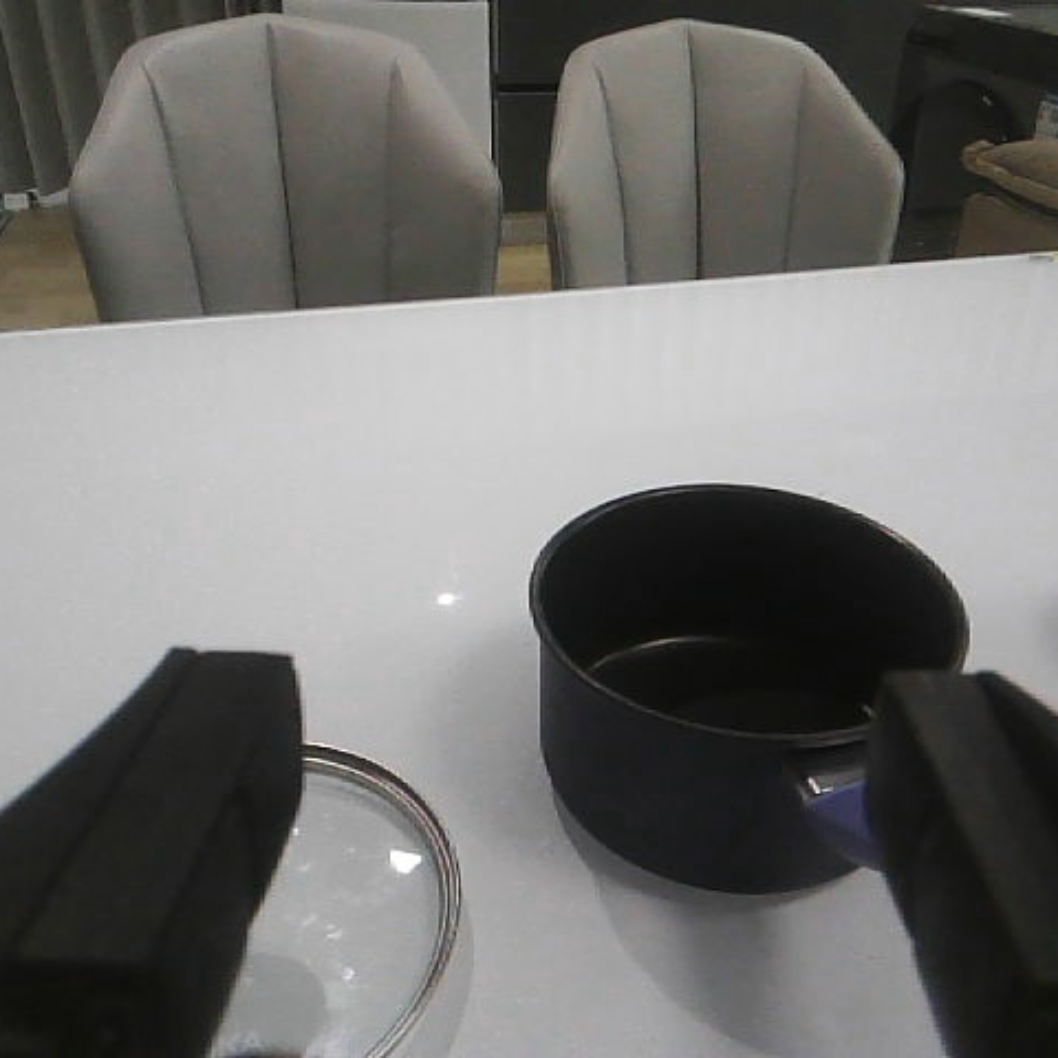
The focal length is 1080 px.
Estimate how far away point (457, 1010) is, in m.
0.366
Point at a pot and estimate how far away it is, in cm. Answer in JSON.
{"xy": [724, 627], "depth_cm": 51.9}
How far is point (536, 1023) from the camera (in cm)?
36.2
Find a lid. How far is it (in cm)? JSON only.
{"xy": [351, 937], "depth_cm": 38.9}
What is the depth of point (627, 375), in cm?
81.8
